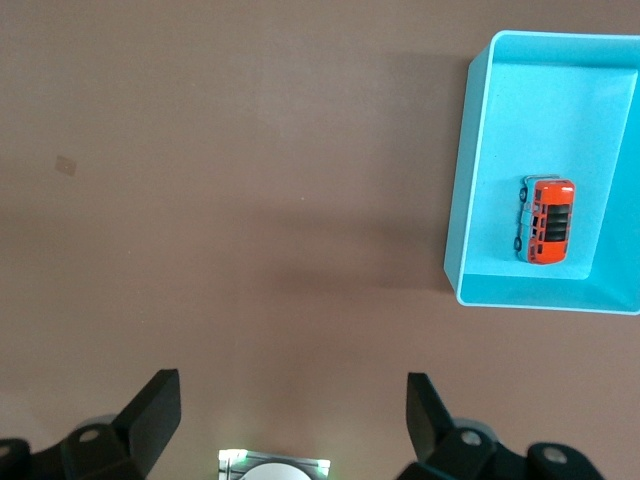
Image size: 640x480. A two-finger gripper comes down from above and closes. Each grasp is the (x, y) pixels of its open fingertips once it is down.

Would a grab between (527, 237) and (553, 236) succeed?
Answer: No

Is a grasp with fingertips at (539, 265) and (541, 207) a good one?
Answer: No

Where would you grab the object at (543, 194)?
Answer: [[510, 237], [570, 236]]

